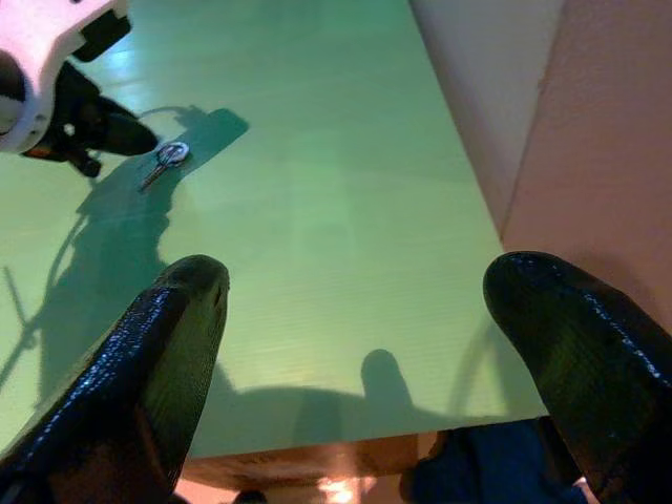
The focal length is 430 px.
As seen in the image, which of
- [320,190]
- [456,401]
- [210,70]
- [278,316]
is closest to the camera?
[456,401]

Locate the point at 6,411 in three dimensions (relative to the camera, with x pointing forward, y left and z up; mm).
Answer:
(214, 168, -84)

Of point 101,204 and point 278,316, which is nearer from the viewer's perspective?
point 278,316

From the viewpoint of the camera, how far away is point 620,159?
28.2cm

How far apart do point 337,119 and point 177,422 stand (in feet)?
0.897

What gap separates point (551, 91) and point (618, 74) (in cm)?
3.6

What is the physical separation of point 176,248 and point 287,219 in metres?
0.070

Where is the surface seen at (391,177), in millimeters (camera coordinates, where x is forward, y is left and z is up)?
(269, -34, 44)

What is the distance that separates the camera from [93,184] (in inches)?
12.11

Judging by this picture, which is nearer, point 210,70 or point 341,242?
point 341,242

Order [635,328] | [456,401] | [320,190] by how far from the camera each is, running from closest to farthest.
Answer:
[635,328], [456,401], [320,190]

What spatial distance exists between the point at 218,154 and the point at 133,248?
90 millimetres

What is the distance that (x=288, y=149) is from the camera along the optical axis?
30.0cm

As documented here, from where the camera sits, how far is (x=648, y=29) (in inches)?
8.36

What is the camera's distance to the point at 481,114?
326 millimetres

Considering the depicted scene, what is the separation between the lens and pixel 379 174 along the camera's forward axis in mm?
272

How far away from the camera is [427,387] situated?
0.191 m

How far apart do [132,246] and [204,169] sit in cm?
7.3

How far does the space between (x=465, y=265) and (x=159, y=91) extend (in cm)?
30.2

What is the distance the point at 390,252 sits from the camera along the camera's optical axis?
0.773 feet

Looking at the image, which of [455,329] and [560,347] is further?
[455,329]

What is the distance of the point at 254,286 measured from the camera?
0.235m

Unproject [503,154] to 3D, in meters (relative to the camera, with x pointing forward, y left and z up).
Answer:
(0.303, -0.120, 0.066)
